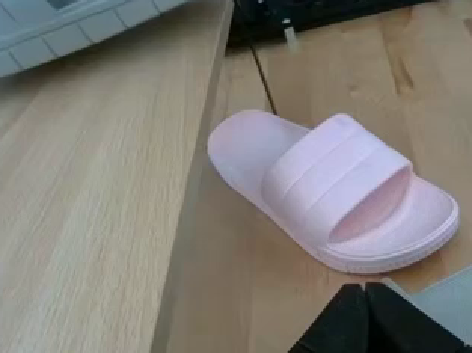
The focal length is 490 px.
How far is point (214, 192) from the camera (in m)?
0.461
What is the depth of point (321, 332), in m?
0.079
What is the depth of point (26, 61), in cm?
32.9
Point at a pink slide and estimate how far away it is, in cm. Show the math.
Position in the image: (367, 214)
Edges: (289, 234), (373, 135)
Size in pixels = √((373 − 289)² + (234 − 135)²) = 130 px
True size ≈ 9.9 cm
Distance = focal length × true size / size in pixels = 490 × 9.9 / 130 = 37.3 cm
